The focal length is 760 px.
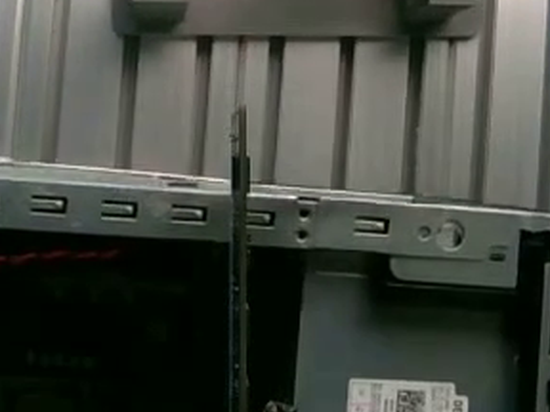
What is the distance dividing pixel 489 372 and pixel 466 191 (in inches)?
6.93

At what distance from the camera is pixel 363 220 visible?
0.25 m

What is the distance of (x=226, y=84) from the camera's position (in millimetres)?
410

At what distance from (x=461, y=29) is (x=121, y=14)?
0.19 meters

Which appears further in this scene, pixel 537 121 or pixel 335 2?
pixel 537 121

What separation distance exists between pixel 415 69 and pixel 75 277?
0.717 feet

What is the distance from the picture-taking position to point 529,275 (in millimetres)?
270

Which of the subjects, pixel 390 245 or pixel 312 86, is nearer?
pixel 390 245

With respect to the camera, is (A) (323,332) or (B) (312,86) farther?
(B) (312,86)

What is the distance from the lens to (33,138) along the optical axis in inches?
15.44

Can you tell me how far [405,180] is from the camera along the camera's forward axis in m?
0.43

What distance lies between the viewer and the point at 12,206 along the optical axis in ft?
0.76

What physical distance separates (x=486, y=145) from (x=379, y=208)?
0.673ft

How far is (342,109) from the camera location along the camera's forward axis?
0.42 meters

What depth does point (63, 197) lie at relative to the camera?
0.23 m

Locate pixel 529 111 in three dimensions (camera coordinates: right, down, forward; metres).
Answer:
(0.143, -0.054, 0.441)

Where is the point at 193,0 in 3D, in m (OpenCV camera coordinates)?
(-0.044, -0.111, 0.398)

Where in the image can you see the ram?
(241, 224)
